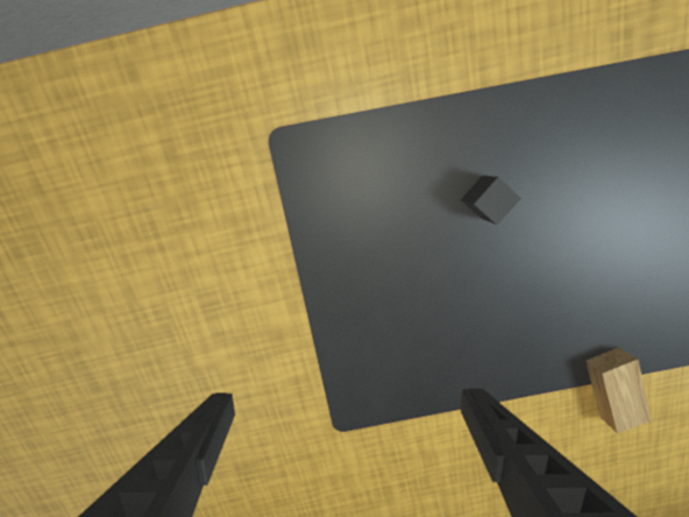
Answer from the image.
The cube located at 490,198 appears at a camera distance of 29.3 centimeters.
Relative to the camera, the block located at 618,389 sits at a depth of 37.0 centimeters.
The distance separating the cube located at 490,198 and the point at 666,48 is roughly 19.7 centimeters.
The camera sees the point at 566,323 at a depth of 36.8 centimeters.
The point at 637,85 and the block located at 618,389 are 29.7 centimeters apart.
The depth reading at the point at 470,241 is 33.3 centimeters.
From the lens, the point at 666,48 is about 29.9 centimeters away.
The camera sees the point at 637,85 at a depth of 30.5 centimeters.
